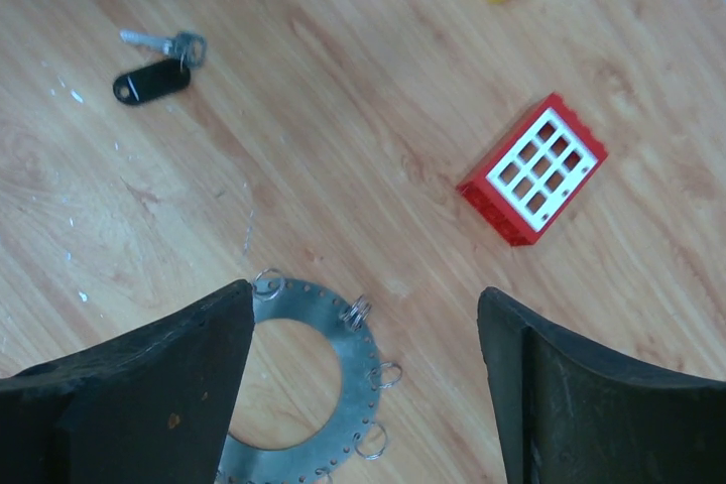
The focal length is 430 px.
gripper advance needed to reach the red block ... 143mm
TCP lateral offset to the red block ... 104mm to the right
